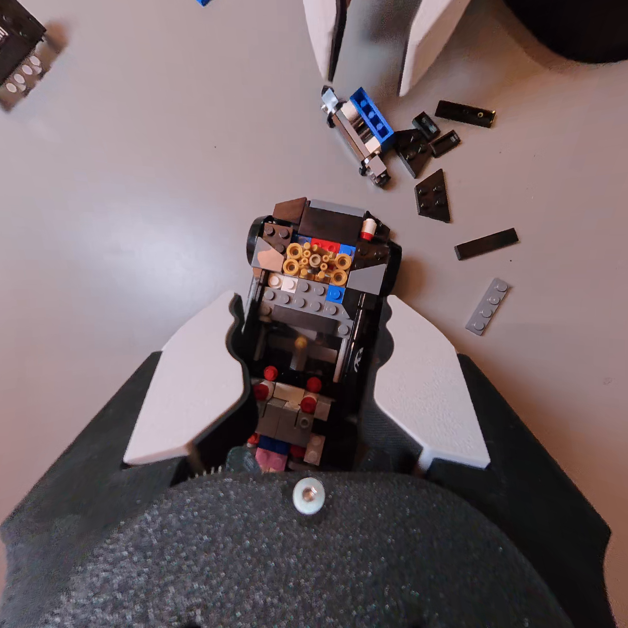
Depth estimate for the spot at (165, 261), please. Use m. The camera is 0.168 m from the spot at (165, 261).
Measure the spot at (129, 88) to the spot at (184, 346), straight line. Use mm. Around 200 mm.
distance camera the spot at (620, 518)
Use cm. Approximately 13.5 cm.
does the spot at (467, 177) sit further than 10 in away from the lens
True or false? False
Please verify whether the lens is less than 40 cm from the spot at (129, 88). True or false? True
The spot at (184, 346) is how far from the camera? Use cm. About 8.9 cm.
